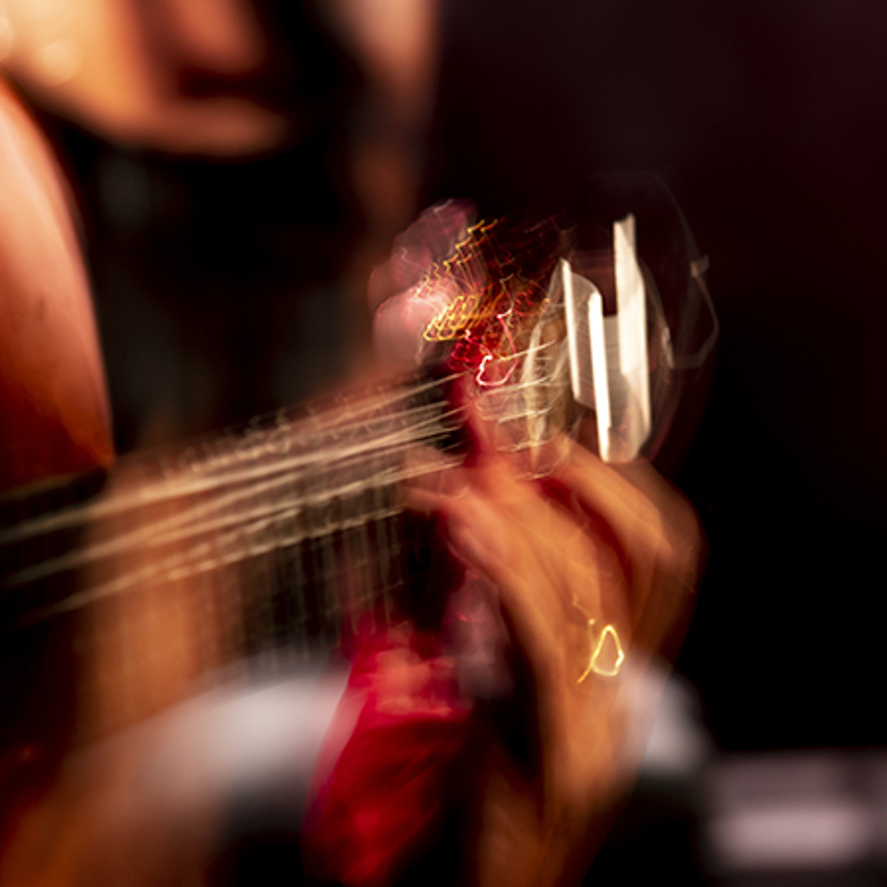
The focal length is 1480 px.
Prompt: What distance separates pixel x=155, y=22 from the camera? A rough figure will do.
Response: about 883 millimetres

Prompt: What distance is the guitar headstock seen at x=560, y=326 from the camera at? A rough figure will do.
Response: about 843 millimetres

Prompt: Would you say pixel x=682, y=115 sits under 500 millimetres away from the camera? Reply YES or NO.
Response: NO

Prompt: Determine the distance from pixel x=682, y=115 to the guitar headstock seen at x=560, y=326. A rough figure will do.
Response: about 138 millimetres

